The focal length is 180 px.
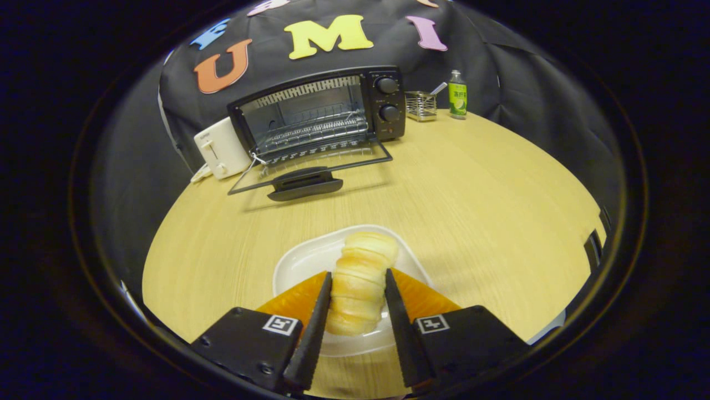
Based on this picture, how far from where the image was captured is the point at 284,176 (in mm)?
227

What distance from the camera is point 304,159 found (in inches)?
13.61

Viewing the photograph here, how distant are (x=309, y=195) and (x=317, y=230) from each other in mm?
67

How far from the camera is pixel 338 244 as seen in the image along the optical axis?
190mm

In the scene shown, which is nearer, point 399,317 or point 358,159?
point 399,317

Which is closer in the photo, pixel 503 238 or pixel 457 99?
pixel 503 238

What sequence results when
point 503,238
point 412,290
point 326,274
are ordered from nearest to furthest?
1. point 412,290
2. point 326,274
3. point 503,238

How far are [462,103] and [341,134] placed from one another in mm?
410

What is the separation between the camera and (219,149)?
0.985 feet

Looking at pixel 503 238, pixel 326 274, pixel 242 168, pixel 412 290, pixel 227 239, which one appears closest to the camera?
pixel 412 290

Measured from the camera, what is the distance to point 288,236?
0.209m

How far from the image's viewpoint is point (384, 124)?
1.005 ft

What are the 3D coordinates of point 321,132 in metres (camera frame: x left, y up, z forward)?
(0.082, 0.187, 0.361)

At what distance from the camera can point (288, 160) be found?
1.109 feet

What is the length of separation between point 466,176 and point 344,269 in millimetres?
238

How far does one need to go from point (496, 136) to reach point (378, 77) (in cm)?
36.3

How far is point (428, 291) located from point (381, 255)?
54mm

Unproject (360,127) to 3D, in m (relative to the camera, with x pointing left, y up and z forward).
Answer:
(-0.003, 0.189, 0.342)

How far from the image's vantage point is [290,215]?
9.27 inches

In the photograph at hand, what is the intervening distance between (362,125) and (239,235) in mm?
325

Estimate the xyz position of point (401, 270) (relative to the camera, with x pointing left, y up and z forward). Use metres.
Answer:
(-0.039, -0.067, 0.157)

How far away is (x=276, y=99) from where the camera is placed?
28.3 centimetres

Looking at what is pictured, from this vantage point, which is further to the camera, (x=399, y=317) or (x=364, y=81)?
(x=364, y=81)
